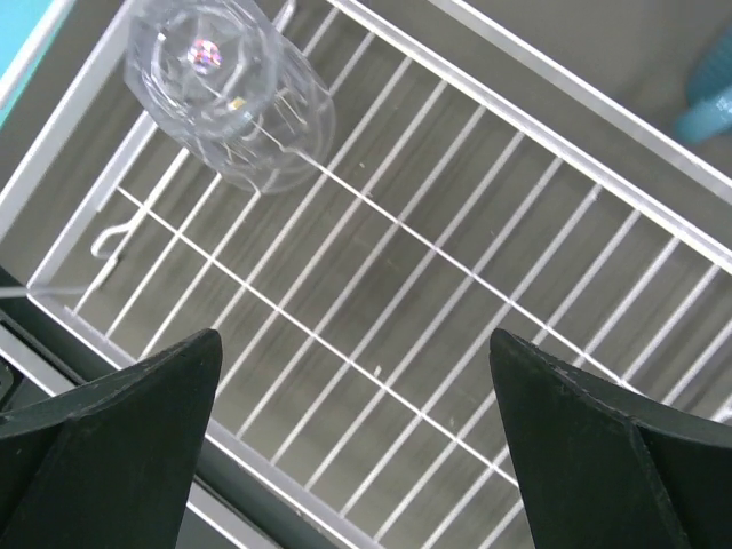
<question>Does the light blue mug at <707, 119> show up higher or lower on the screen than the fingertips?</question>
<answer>Higher</answer>
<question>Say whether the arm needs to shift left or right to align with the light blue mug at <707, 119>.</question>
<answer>Right</answer>
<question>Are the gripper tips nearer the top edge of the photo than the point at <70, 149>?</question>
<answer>No</answer>
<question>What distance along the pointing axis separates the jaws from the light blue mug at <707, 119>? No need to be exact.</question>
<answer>5 inches</answer>
